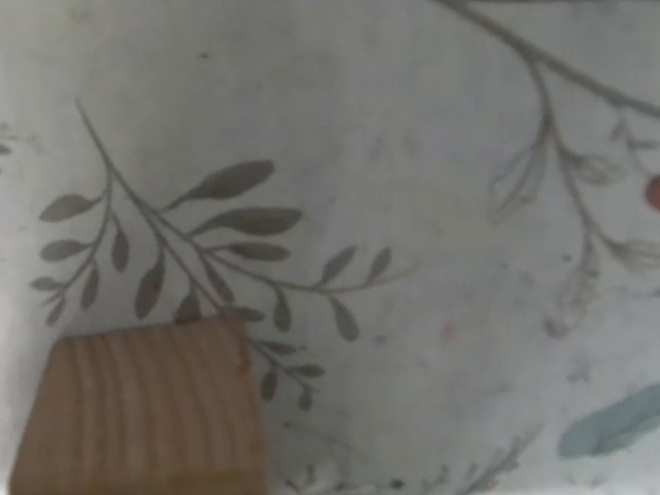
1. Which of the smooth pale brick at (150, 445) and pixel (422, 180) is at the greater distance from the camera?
I think pixel (422, 180).
